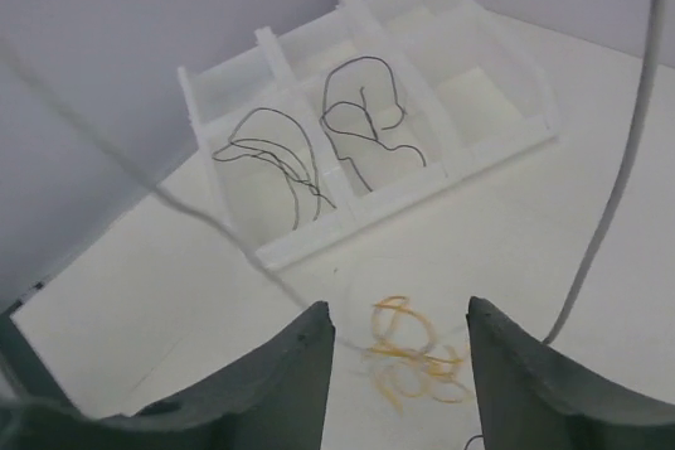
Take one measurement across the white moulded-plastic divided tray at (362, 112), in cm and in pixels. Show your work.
Real span ≈ 36.1 cm
Opposite edges: (211, 177), (509, 34)
Span in pixels = √((509 − 211)² + (177 − 34)²) = 331 px
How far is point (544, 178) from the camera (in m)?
0.525
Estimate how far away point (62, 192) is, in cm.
62.0
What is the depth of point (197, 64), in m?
0.670
